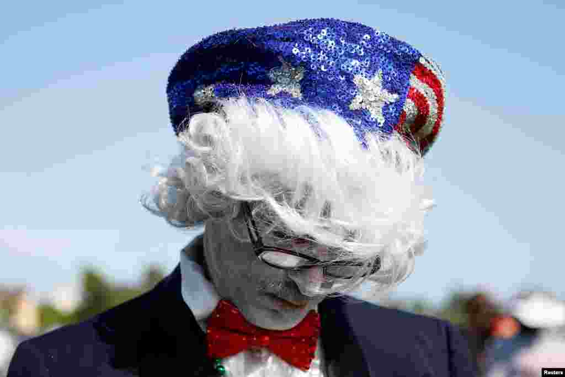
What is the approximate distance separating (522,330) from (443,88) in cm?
438

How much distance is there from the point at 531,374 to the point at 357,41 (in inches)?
160

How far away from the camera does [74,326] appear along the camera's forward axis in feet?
7.27

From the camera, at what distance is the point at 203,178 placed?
1898mm

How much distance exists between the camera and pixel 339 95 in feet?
5.97

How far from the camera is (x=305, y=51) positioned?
5.96 ft

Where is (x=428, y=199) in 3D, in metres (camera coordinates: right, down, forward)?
(0.41, 0.03, 1.99)

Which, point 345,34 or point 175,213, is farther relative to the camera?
point 175,213

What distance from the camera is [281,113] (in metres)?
1.79

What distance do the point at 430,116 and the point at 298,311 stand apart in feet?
2.21

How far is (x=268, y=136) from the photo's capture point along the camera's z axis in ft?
5.77

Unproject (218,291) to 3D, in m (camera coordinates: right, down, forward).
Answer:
(-0.19, 0.31, 2.14)

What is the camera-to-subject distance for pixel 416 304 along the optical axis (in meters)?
18.7

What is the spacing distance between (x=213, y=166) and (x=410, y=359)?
98cm

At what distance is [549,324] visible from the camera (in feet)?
18.5

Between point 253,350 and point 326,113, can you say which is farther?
point 253,350

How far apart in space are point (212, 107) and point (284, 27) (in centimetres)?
30

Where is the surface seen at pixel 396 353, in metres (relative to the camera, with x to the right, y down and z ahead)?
(0.38, 0.55, 2.35)

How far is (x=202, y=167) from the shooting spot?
74.7 inches

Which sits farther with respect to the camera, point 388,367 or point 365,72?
point 388,367

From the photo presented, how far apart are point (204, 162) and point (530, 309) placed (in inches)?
184
